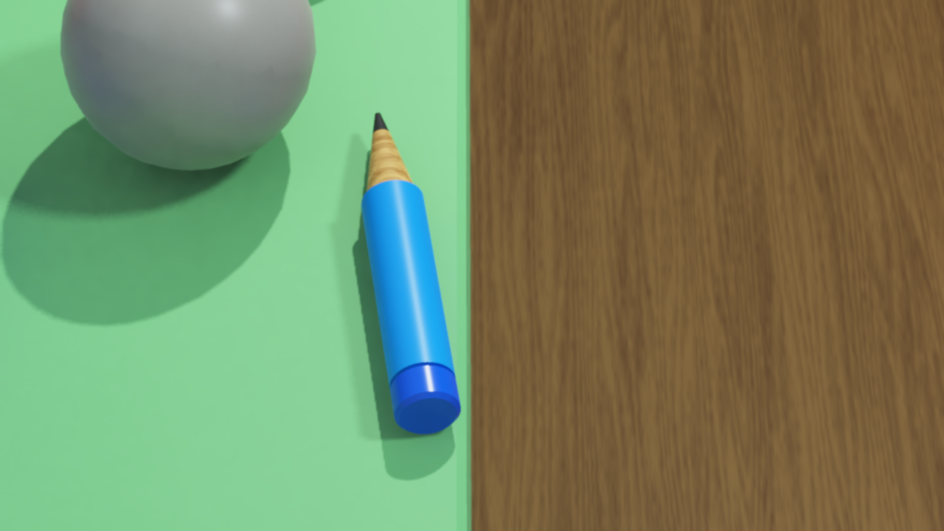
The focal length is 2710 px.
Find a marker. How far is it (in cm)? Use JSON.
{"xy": [407, 293], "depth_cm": 57.4}
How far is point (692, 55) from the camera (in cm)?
151.6
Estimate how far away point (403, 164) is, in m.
0.604
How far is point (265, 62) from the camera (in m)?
0.585
